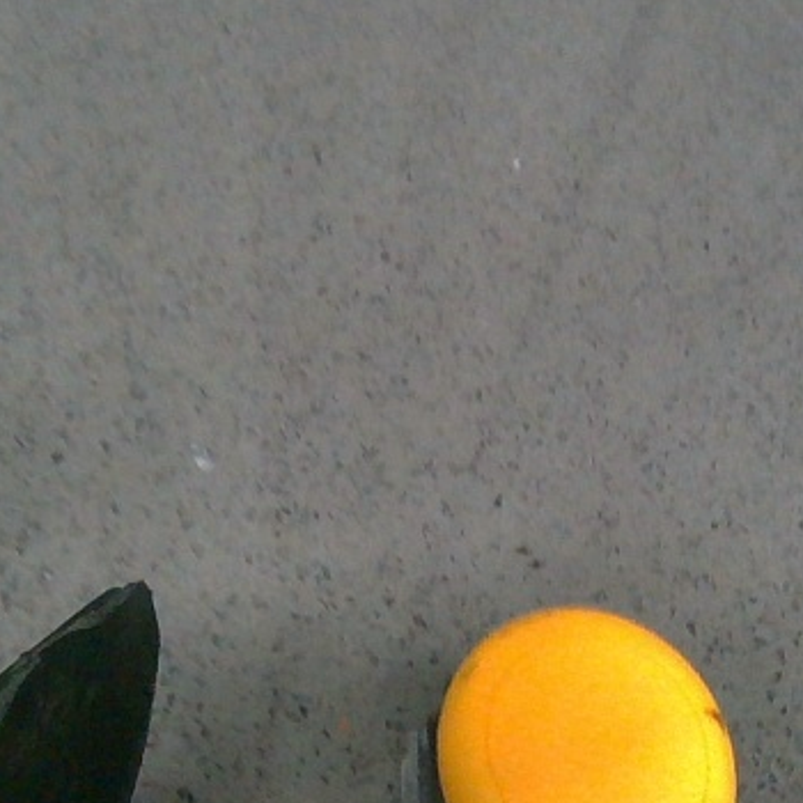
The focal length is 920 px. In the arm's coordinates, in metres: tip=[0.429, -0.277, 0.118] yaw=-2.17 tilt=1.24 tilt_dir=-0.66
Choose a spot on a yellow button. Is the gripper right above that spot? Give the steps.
Yellow button: at (586, 765)
Where the gripper would land: (484, 662)
Gap right in the picture ≈ 0.012 m
Gap up in the picture ≈ -0.012 m
Picture right, in the arm's axes = (cos(yaw), sin(yaw)) = (cos(-2.17), sin(-2.17)) = (-0.564, -0.826)
Picture up, in the arm's axes = (-sin(yaw), cos(yaw)) = (0.826, -0.564)
Move = gap right × picture right + gap up × picture up = 0.012 × (-0.564, -0.826) + (-0.012) × (0.826, -0.564) = (-0.017, -0.003) m
Target = tip + move = (0.429, -0.277) + (-0.017, -0.003) = (0.412, -0.280) m
Distance to move = √((-0.017)² + (-0.003)²) = 0.017 m
Lined up (within 0.02 m)? 0.017 < 0.02, so yes
